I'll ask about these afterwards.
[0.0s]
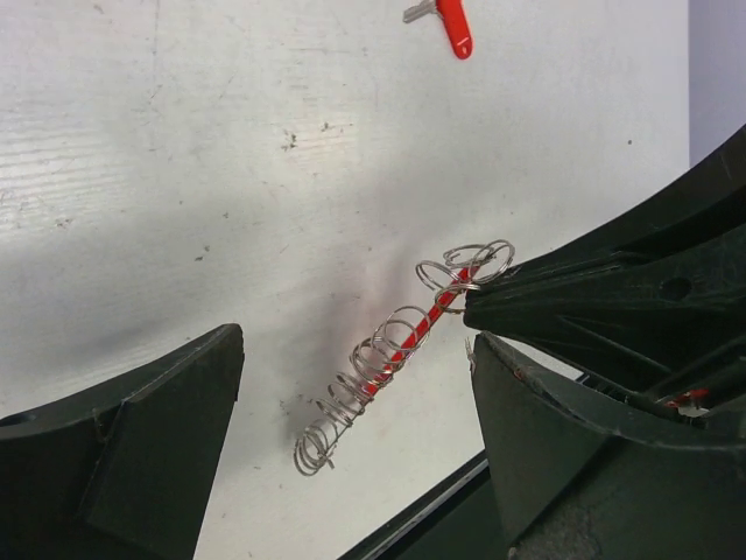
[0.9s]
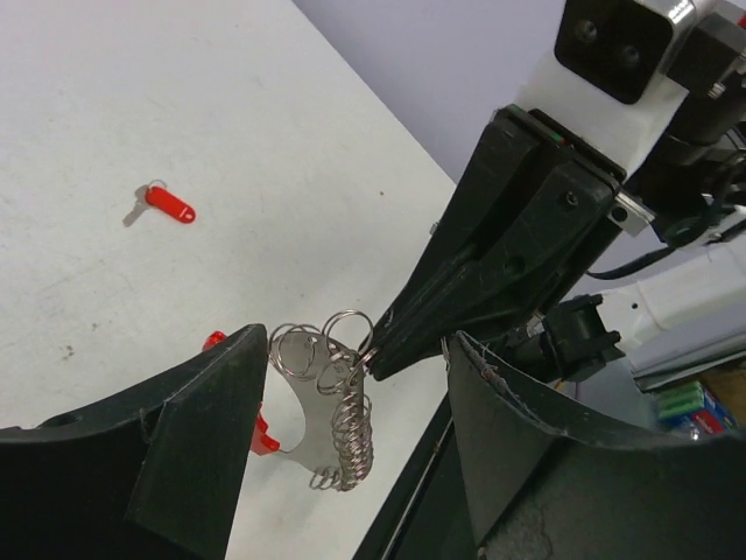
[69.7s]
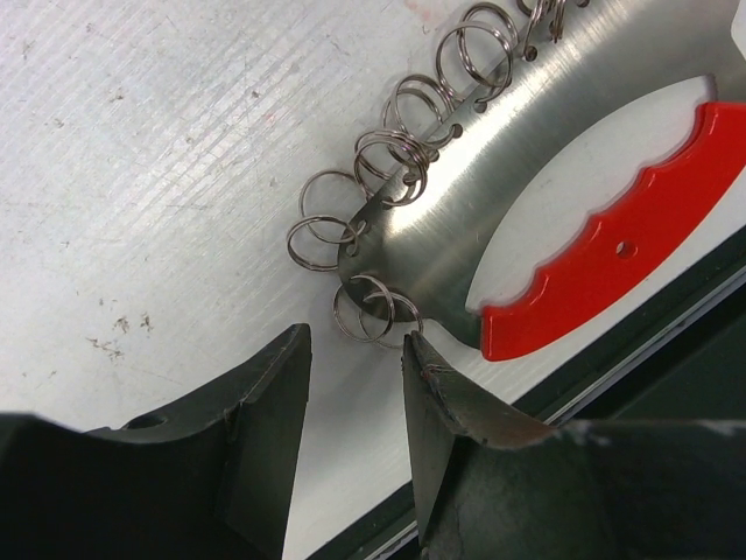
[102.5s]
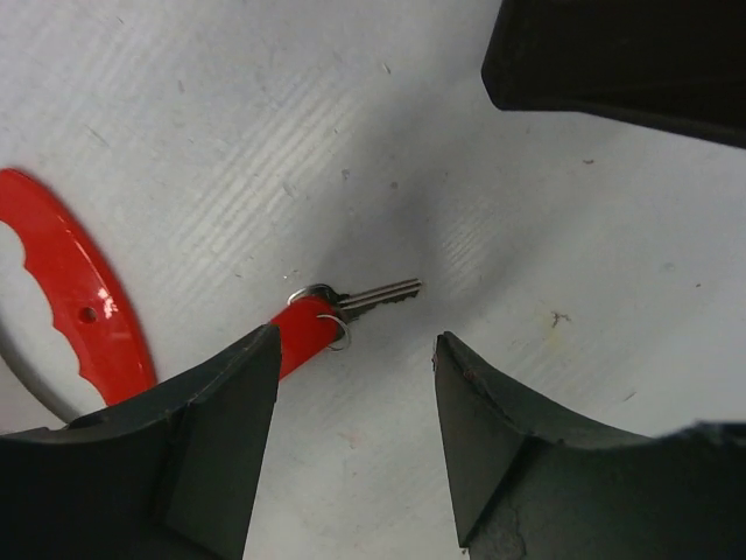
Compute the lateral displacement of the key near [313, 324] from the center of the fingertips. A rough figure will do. Left 2 centimetres
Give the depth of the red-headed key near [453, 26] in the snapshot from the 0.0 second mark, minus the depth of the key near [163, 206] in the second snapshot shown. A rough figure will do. -10 centimetres
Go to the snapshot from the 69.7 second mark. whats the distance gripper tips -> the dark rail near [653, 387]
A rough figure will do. About 12 centimetres
